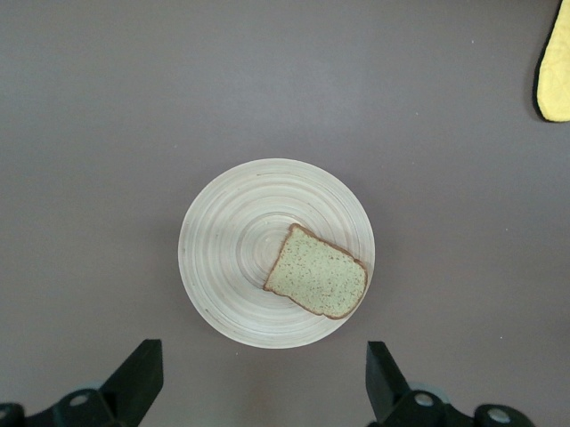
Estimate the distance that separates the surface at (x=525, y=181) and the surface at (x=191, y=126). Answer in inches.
21.0 inches
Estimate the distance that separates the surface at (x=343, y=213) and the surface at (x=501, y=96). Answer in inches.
11.8 inches
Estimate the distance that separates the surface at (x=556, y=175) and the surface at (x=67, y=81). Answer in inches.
30.2 inches
